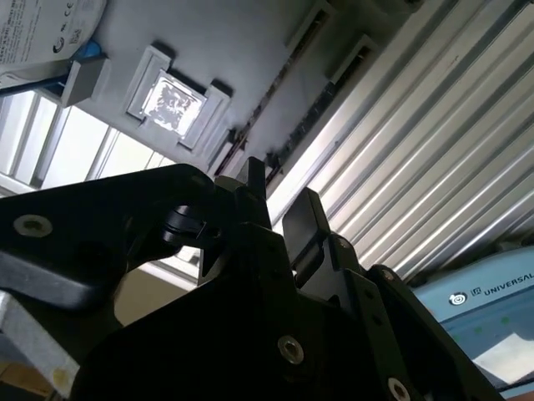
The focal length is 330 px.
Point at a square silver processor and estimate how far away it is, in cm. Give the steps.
Position in the image: (173, 104)
Opposite edges: (150, 92), (195, 119)
Apparent size = sqrt((195 - 150)**2 + (119 - 92)**2) = 52 px
Actual size ~ 3.6 cm
Depth = focal length * actual size / apparent size = 330 * 3.6 / 52 = 22.8 cm
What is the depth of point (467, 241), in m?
0.326
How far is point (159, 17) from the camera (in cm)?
22.0
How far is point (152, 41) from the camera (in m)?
0.227
